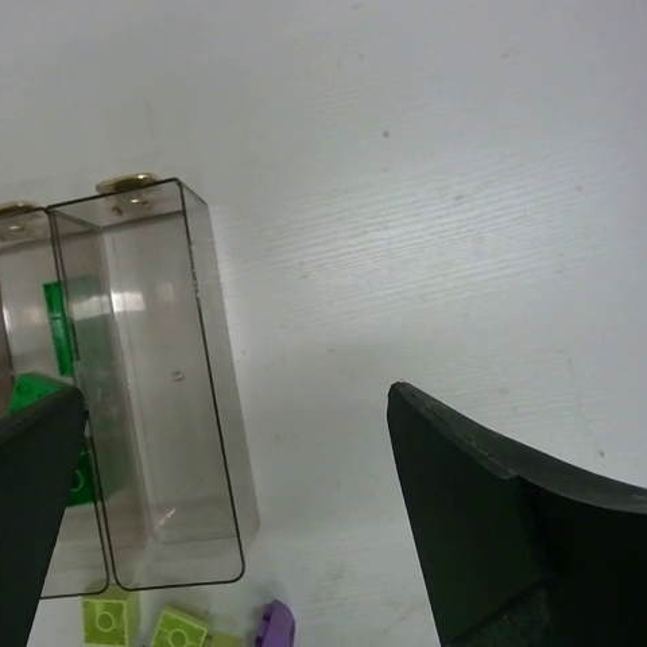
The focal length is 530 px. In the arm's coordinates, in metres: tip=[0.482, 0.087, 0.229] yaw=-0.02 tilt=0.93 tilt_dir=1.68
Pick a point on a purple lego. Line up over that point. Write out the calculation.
Purple lego: at (270, 627)
Where the gripper would land: (297, 369)
Error right in the image ≈ -0.017 m
Error up in the image ≈ -0.155 m
Image right, in the arm's axes = (cos(yaw), sin(yaw)) = (cos(-0.02), sin(-0.02)) = (1.000, -0.020)
Image up, in the arm's axes = (-sin(yaw), cos(yaw)) = (0.020, 1.000)
Move = error right × image right + error up × image up = -0.017 × (1.000, -0.020) + (-0.155) × (0.020, 1.000) = (-0.020, -0.155) m
Target = tip + move = (0.482, 0.087) + (-0.020, -0.155) = (0.462, -0.068) m
Length of the move = √((-0.020)² + (-0.155)²) = 0.156 m
Lined up to begin with (within 0.02 m)? 0.156 ≥ 0.02, so no
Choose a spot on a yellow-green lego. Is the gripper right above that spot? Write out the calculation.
Yellow-green lego: at (111, 613)
Where the gripper would land: (297, 369)
Error right in the image ≈ -0.124 m
Error up in the image ≈ -0.161 m
Image right, in the arm's axes = (cos(yaw), sin(yaw)) = (cos(-0.02), sin(-0.02)) = (1.000, -0.020)
Image up, in the arm's axes = (-sin(yaw), cos(yaw)) = (0.020, 1.000)
Move = error right × image right + error up × image up = -0.124 × (1.000, -0.020) + (-0.161) × (0.020, 1.000) = (-0.127, -0.159) m
Target = tip + move = (0.482, 0.087) + (-0.127, -0.159) = (0.355, -0.072) m
Length of the move = √((-0.127)² + (-0.159)²) = 0.203 m
Lined up (within 0.02 m)? 0.203 ≥ 0.02, so no
